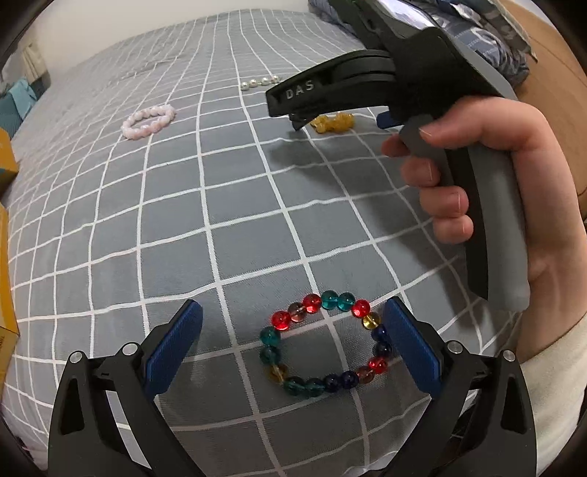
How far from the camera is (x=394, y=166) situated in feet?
0.595

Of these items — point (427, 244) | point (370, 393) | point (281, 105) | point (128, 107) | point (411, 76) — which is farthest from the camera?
point (128, 107)

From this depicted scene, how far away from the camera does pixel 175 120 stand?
194 millimetres

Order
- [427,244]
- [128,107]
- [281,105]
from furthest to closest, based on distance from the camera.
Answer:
[128,107] > [427,244] > [281,105]

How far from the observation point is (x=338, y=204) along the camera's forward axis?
0.498 ft

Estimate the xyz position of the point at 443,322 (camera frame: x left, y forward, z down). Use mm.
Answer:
(-95, 112, 51)

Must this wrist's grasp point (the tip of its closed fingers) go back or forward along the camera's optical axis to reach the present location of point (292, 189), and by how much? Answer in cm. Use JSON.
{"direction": "forward", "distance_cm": 2.4}

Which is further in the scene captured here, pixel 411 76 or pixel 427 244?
pixel 427 244

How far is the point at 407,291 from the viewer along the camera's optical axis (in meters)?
0.123

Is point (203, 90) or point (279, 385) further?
point (203, 90)

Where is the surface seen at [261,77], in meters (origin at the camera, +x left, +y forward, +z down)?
(0.044, 0.263, -0.237)

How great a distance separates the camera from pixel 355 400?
9.0 cm

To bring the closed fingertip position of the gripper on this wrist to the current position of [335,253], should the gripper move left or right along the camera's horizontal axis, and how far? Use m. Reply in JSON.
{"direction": "right", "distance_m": 0.026}

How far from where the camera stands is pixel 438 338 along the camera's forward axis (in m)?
0.070

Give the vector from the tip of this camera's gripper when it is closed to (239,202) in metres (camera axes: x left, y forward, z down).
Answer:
(0.034, 0.015, -0.060)

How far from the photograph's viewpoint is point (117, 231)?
0.127 metres

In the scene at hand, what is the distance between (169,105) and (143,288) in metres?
0.211

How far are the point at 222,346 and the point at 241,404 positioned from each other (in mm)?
31

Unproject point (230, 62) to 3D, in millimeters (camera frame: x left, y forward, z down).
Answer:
(121, 329, -353)

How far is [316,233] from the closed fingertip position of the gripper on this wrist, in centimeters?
4.3

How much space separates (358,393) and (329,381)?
19 mm

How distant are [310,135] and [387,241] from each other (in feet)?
0.388

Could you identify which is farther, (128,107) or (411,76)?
(128,107)

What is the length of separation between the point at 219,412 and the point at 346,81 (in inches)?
6.63

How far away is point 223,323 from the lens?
0.106 metres

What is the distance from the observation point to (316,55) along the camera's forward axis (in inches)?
14.78

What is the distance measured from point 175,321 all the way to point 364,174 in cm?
16.5
